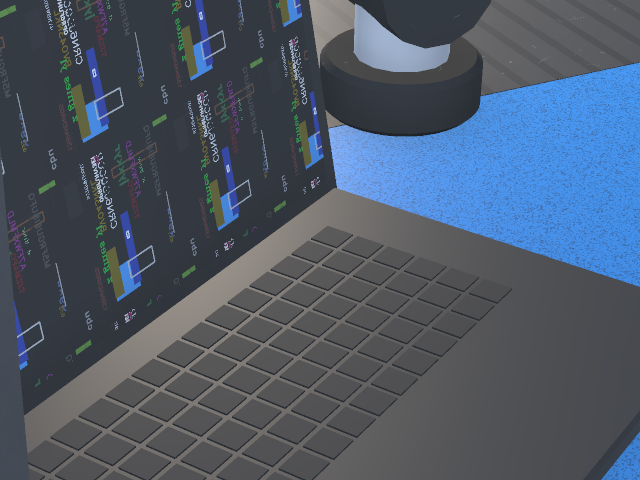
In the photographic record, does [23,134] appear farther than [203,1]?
No

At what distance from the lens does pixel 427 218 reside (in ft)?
2.959

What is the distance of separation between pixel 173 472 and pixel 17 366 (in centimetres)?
32.2

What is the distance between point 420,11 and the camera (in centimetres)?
97.4

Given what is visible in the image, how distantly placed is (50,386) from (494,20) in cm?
53.2

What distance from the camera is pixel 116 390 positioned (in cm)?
75.8

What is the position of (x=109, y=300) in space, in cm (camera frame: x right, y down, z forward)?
(-9.9, 2.8, 78.0)

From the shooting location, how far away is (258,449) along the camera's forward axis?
0.722 m

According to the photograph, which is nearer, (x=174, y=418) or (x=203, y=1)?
(x=174, y=418)

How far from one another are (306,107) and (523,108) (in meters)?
0.205

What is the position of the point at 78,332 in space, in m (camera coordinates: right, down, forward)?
(-0.111, 0.043, 0.764)

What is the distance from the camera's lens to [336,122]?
3.367ft

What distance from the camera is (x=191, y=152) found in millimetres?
818

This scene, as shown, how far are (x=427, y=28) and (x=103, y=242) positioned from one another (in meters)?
0.295

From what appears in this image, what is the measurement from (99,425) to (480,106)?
409mm

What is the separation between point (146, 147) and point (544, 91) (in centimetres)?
36.7

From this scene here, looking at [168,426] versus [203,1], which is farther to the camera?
[203,1]

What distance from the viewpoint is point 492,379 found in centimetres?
77.2

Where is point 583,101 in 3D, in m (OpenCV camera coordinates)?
(0.168, -0.088, 1.060)

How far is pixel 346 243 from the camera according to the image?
877 mm

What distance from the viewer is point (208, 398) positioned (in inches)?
29.67
